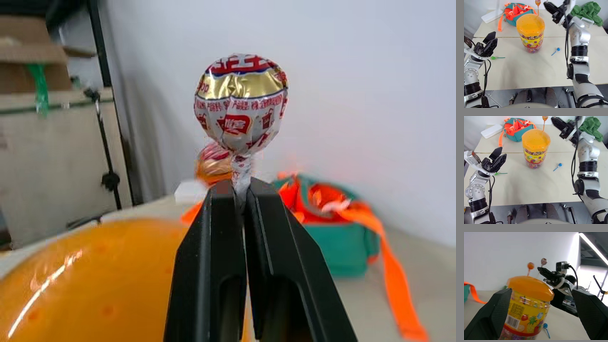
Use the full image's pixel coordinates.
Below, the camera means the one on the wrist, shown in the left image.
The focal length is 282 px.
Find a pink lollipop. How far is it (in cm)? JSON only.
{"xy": [241, 105], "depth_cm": 7.8}
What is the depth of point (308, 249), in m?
0.065
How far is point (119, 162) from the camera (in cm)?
105.3
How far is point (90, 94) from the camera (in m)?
0.941
